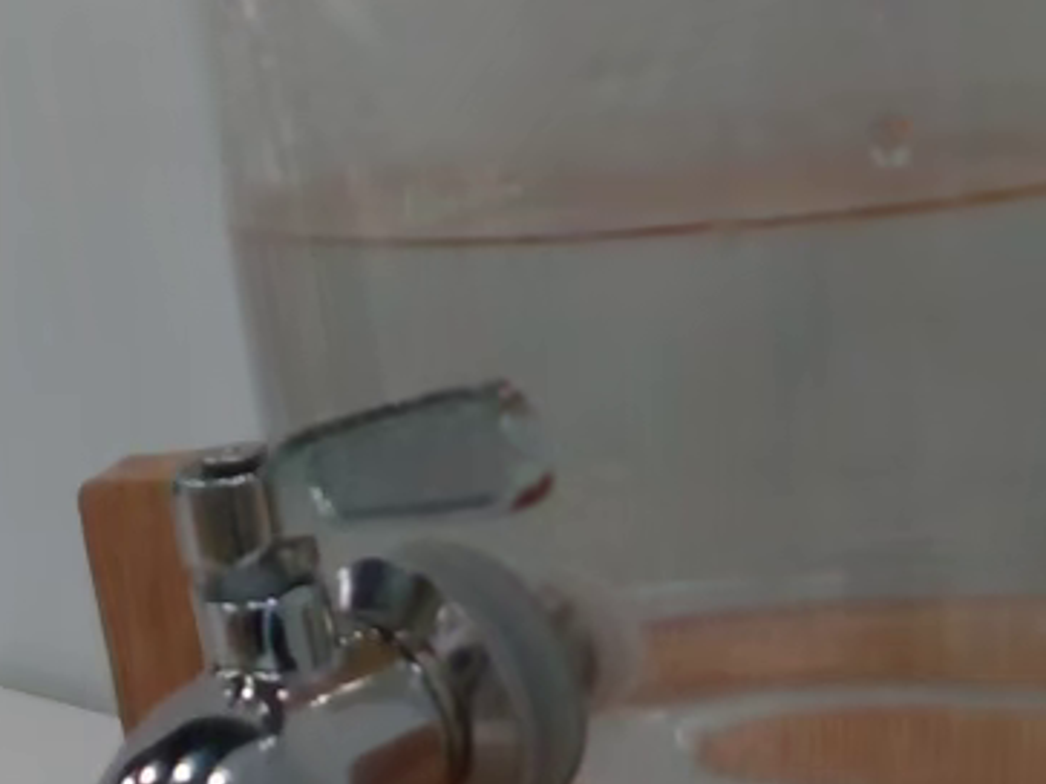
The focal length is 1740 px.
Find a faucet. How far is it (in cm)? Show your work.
Pixel: (384, 698)
Endpoints: (102, 776), (591, 649)
Apparent size = √((591 - 102)² + (776 - 649)²) = 505 px
Real size ≈ 5.3 cm
Distance = focal length · real size / apparent size = 1740 · 5.3 / 505 = 18.3 cm
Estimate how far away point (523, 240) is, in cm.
18.0
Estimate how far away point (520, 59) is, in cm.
17.7
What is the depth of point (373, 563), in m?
0.185
